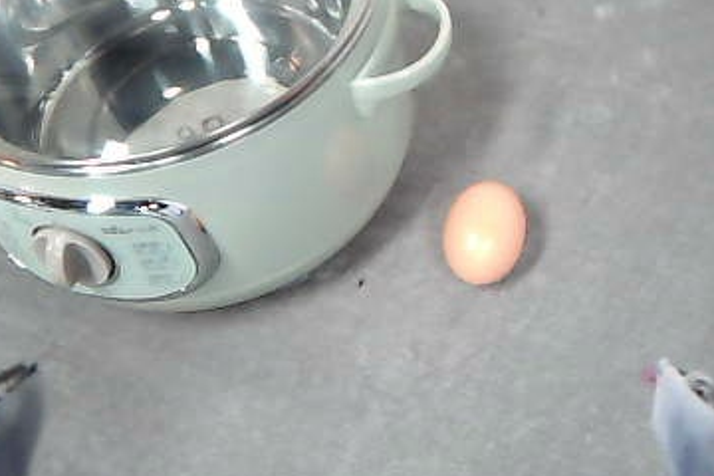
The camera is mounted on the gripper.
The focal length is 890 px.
The off-center distance of the egg from the gripper centerline is 6 centimeters right.
Between the lid and the pot handle @ <369, 90>, my fingertips are closest to the pot handle.
With the gripper as reference, the knob @ <74, 258> sits to the left.
For the fingertips to be even with the egg, the arm must advance 31 centimeters.
